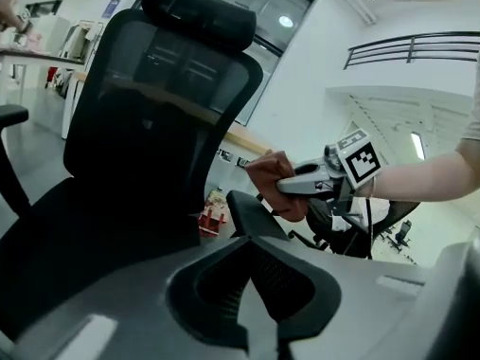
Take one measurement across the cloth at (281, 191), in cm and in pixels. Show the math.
Actual span ≈ 15.8 cm
Edge pixels: (262, 156), (298, 221)
Span in pixels = sqrt((298 - 262)^2 + (221 - 156)^2) = 74 px
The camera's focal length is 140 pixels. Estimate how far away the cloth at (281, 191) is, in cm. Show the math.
Depth = focal length * actual span / span in pixels = 140 * 15.8 / 74 = 29.9 cm
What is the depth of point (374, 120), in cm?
307.6
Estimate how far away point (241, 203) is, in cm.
28.8
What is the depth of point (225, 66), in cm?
36.8
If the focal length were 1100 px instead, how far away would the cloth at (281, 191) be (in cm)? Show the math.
Depth = focal length * actual span / span in pixels = 1100 * 15.8 / 74 = 234.9 cm
